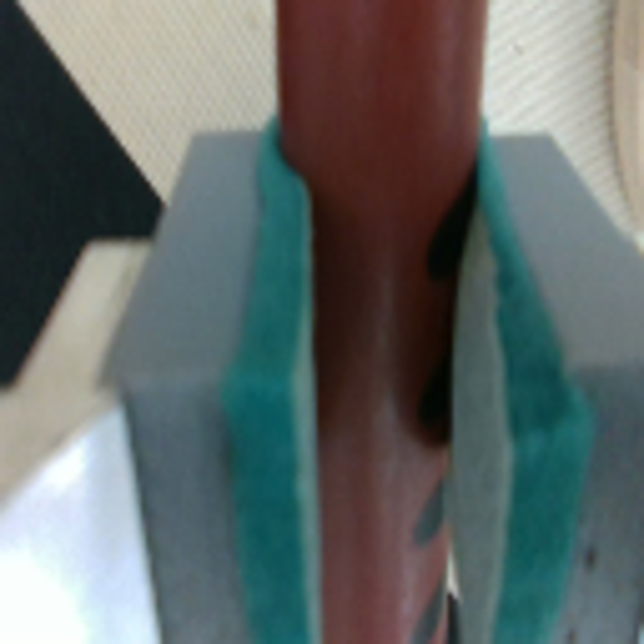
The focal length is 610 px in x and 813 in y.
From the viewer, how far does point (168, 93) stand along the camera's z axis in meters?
0.125

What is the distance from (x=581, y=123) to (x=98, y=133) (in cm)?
10.3

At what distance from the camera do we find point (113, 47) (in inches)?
4.76

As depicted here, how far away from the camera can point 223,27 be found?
12.2 cm

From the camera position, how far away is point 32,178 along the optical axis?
127mm

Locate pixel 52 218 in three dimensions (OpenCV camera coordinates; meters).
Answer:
(-0.057, -0.017, 0.131)

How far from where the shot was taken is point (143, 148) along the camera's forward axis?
12.8 centimetres

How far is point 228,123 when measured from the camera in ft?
0.422

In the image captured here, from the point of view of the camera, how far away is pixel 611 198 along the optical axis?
0.466 feet

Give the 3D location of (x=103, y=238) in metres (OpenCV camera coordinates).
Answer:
(-0.047, -0.014, 0.133)

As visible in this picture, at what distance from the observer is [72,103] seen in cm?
12.3

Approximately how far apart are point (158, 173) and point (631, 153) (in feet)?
0.337

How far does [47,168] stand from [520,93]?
10.0 cm
